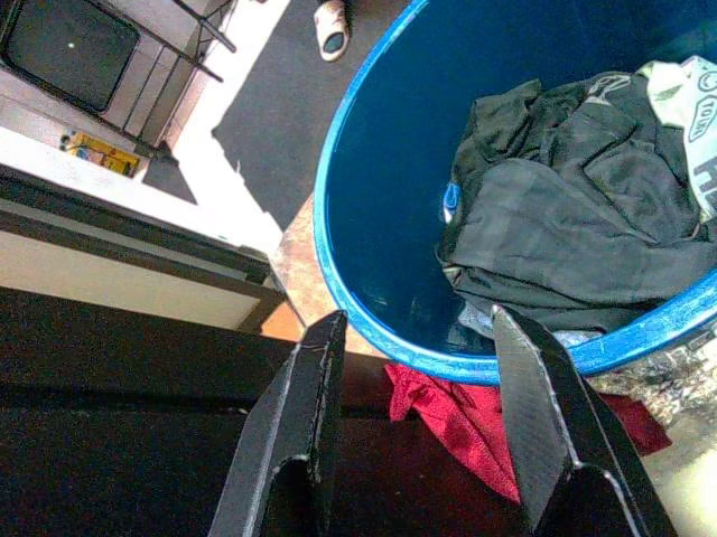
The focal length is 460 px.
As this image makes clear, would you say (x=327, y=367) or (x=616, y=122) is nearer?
(x=327, y=367)

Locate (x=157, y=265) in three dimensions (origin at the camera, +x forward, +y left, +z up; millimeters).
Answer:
(974, 441, 4)

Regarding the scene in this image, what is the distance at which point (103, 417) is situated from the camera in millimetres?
256

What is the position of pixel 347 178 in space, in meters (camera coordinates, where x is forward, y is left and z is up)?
(0.371, 0.014, 0.072)

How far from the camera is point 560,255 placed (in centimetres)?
31.0

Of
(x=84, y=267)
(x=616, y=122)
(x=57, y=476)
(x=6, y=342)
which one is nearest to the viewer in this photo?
(x=57, y=476)

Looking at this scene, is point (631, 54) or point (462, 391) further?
point (462, 391)

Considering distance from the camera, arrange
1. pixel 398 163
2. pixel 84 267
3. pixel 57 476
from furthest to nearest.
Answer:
pixel 84 267 → pixel 398 163 → pixel 57 476

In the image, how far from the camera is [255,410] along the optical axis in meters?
0.078

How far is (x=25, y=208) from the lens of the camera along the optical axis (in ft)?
2.861

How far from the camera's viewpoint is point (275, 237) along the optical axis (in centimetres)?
125.3

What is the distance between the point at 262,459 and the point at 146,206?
45.64 inches

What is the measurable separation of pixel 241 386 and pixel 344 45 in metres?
1.143

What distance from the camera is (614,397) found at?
46.5 centimetres

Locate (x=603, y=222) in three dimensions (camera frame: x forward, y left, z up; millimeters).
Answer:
(309, -160, 31)

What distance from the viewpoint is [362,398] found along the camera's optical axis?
1.553ft

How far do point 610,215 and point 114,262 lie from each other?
0.925 metres

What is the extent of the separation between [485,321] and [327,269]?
5.33 inches

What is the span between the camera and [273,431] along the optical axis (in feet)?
0.233

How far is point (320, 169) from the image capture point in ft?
1.183

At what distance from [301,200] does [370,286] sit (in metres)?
0.918

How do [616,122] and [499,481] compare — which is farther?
[499,481]

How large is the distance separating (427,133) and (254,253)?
34.37 inches
